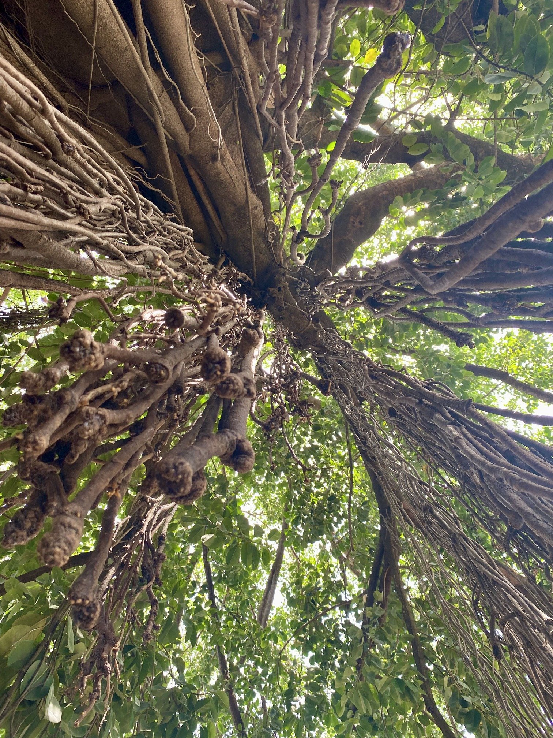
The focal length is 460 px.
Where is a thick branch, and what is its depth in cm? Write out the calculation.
Position in the image: (367, 217)
Opposite edges: (308, 265), (435, 167)
Size in the image = √((435 − 308)² + (265 − 167)²) = 160 px
Actual size ≈ 110.0 cm
Depth = focal length × actual size ÷ size in the image = 460 × 110.0 ÷ 160 = 316.2 cm
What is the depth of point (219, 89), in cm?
222.8
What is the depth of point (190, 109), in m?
2.026
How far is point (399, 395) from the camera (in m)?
2.531
